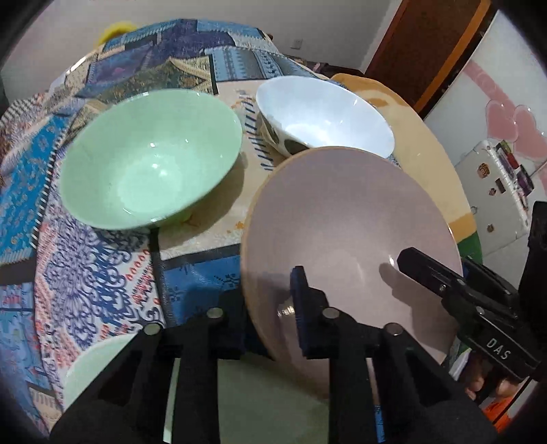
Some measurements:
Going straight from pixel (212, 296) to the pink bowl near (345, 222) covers 10.4 cm.
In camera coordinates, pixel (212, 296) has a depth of 11.5 cm.
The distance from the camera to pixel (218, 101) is 15.0 cm.
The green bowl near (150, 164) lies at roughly 16.0 cm from the camera.
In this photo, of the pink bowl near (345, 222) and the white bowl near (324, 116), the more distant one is the white bowl.
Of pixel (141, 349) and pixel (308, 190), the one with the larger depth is pixel (308, 190).
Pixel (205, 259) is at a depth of 12.4 cm.
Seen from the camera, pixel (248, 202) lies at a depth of 15.6 cm.
